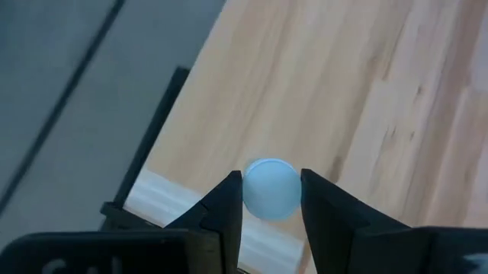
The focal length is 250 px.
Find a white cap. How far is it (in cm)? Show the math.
Pixel: (271, 183)
Opposite edges: (271, 158), (271, 220)
Apparent span = 220 - 158 = 62 px
Physical span: about 2.6 cm
Depth = focal length * physical span / apparent span = 250 * 2.6 / 62 = 10.5 cm
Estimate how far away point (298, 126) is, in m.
0.264
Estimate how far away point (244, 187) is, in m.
0.104
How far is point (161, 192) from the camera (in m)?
0.272
